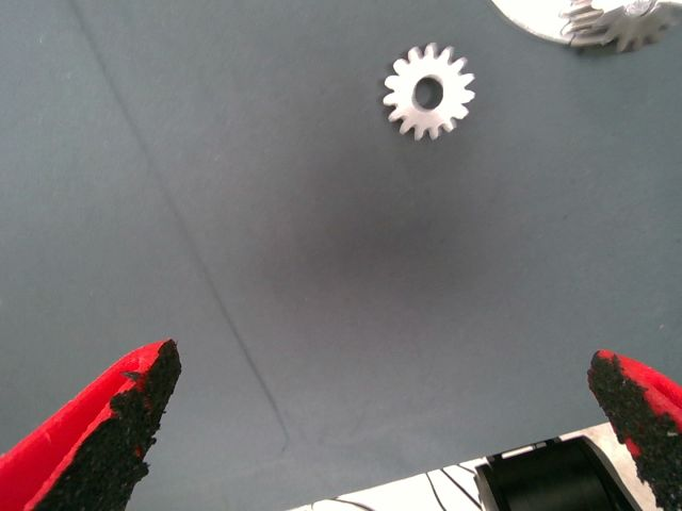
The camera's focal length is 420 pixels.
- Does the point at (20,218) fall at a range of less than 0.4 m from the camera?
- Yes
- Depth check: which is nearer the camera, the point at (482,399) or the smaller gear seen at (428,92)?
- The smaller gear seen at (428,92)
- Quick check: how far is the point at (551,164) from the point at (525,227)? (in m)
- 0.040 m
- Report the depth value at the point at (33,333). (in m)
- 0.265 m
